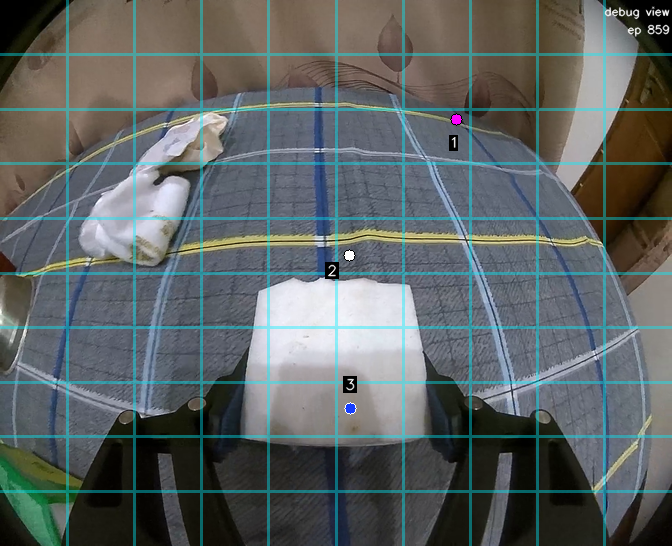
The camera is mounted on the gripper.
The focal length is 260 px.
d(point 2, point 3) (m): 0.10
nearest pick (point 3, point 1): point 3
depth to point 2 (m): 0.16
